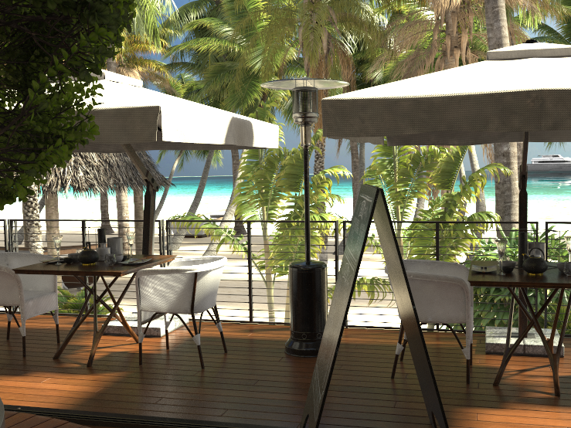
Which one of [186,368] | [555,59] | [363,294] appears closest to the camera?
[555,59]

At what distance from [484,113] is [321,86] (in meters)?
2.25

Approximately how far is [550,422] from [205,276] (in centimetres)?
258

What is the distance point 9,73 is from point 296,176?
868cm

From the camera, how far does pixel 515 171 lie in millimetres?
11508

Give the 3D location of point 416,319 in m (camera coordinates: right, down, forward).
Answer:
(0.60, 0.49, 3.12)

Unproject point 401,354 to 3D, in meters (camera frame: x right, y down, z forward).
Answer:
(0.88, 1.07, 5.16)

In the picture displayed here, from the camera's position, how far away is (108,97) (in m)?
4.56

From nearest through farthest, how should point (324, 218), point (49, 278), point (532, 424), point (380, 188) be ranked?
point (380, 188) < point (532, 424) < point (49, 278) < point (324, 218)

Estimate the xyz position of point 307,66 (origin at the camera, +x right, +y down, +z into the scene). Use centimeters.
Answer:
(64, -422, 1959)

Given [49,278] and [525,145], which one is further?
[49,278]

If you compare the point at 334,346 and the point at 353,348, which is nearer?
the point at 334,346

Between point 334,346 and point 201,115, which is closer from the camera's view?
point 334,346

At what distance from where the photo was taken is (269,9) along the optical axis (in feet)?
65.6

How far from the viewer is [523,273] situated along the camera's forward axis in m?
4.57

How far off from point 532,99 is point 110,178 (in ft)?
51.5

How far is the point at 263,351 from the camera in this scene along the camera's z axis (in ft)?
18.2

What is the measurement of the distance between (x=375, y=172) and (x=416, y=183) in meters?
1.21

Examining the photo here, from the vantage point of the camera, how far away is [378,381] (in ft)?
15.5

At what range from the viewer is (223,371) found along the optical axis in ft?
16.5

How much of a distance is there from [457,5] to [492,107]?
16316 millimetres

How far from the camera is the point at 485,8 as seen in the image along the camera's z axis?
11534mm

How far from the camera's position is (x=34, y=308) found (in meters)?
5.70
